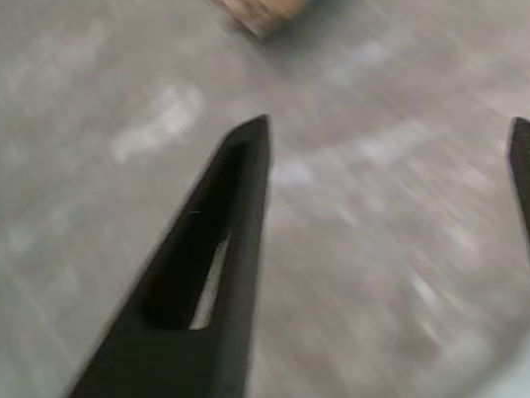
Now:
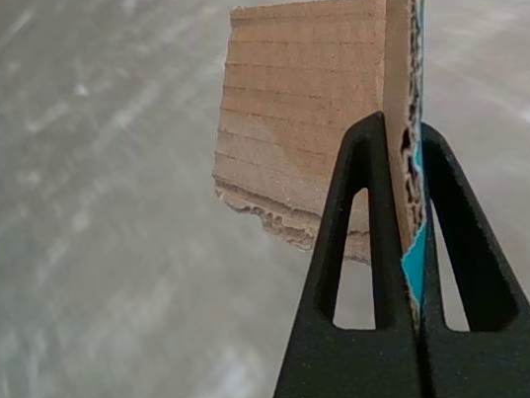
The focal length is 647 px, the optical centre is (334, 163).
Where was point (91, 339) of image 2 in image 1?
[12, 75]
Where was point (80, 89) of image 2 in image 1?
out of view
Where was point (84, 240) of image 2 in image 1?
out of view
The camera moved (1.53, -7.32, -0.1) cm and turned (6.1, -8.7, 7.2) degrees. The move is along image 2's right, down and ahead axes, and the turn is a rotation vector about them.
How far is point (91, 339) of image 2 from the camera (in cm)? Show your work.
In image 1: (12, 75)
Lens distortion: small
With the camera's turn undone = (12, 75) rotated by (-6.1, 8.7, -7.2) degrees = (124, 180)
Shift in y = 180 - 339 = -159 px
Pixels from centre = 180 - 163 = 17 px
Depth = (focal length * move down - pixels from centre * move ahead) / shift = (647 * (-7.32) - 17 * (-0.1)) / (-159) = (-4736.04 - (-1.7)) / (-159) = -4734.34 / (-159) = 29.8 cm
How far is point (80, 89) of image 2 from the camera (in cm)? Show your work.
In image 1: out of view, so can't triangulate
Estimated depth ~ 39.4 cm
